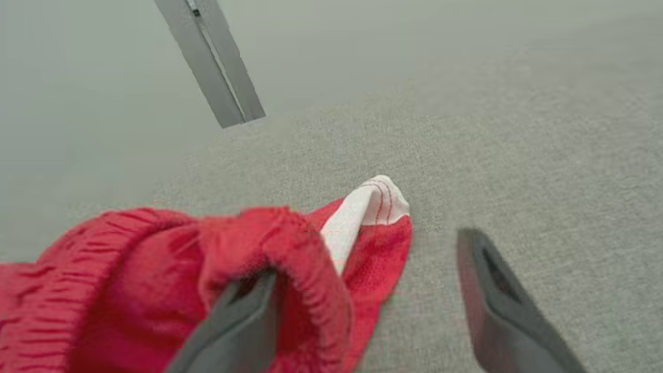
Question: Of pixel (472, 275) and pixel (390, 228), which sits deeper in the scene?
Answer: I think pixel (390, 228).

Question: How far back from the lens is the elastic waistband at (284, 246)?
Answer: It's roughly 94mm from the lens.

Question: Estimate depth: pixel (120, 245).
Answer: Looks like 121mm.

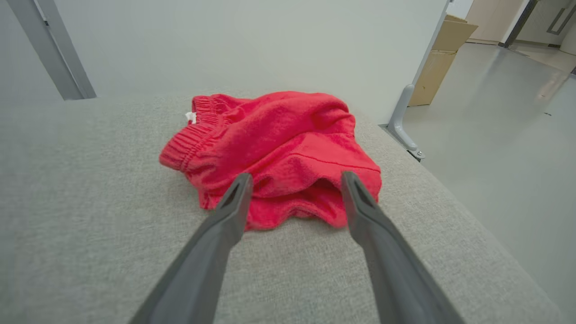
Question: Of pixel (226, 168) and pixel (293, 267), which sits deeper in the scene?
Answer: I think pixel (226, 168).

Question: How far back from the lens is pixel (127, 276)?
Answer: It's roughly 130mm from the lens.

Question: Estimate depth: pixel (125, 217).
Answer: Looks like 157mm.

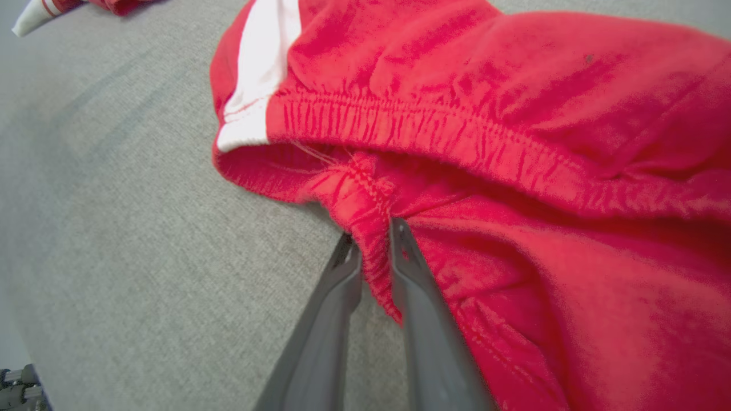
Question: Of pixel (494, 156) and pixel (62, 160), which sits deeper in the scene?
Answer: I think pixel (62, 160).

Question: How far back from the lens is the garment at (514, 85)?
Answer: It's roughly 90mm from the lens.

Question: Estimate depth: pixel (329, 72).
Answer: Looks like 106mm.

